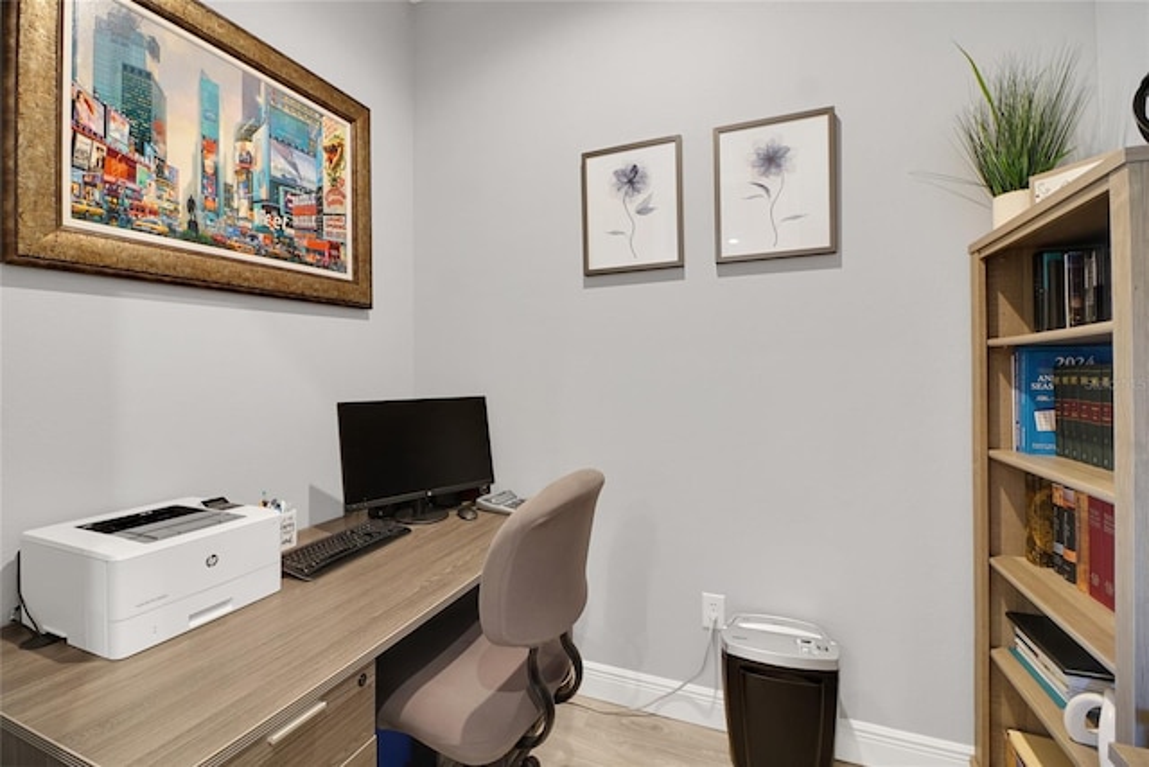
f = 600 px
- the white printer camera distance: 3 feet
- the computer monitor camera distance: 6 feet
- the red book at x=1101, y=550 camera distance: 4 feet
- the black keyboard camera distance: 5 feet
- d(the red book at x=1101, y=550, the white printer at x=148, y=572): 6 feet
